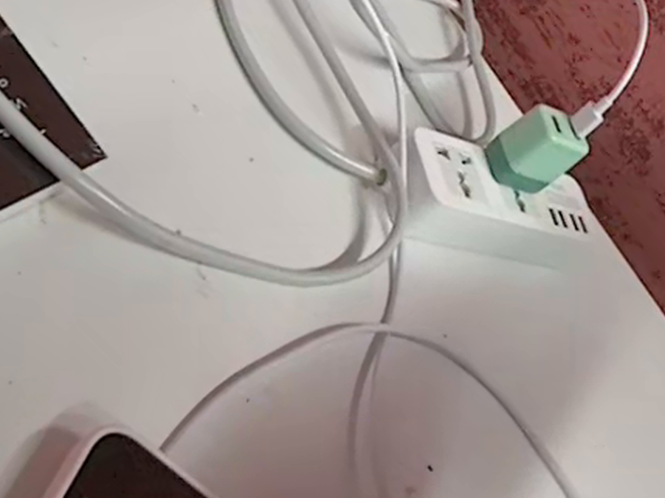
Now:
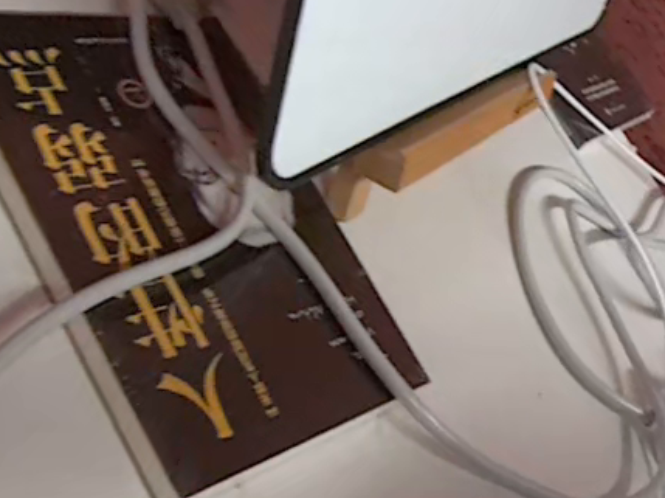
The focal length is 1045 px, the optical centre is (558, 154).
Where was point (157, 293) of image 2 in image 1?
out of view
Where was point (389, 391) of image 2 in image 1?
[51, 173]
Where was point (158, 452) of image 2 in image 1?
out of view
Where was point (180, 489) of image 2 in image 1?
out of view
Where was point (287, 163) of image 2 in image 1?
out of view
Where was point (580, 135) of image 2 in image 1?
out of view
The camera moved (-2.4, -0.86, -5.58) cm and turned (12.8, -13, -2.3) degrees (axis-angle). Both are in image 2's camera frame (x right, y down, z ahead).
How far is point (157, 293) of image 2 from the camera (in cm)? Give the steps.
Same point in image 1: out of view, so can't triangulate
Depth by eye ≈ 40.8 cm
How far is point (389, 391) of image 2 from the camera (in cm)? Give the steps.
Same point in image 1: (51, 173)
Lens distortion: small, but non-square pixels can throw off triangulation
Depth by eye ≈ 46.4 cm
